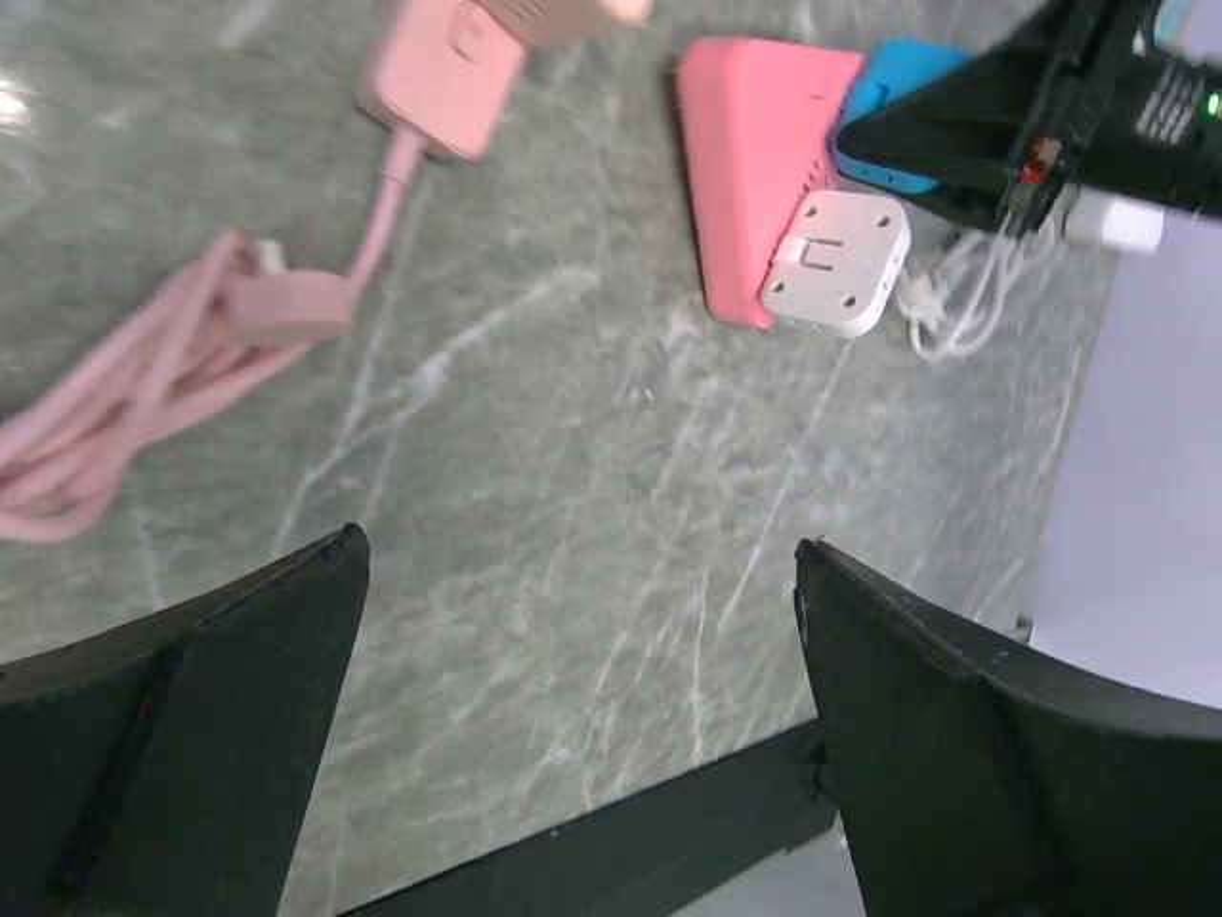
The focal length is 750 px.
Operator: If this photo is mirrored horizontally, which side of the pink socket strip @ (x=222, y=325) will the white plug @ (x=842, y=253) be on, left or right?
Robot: Left.
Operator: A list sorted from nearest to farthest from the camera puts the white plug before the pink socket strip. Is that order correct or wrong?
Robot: Wrong.
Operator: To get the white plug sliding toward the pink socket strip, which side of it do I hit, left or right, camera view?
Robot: Right.
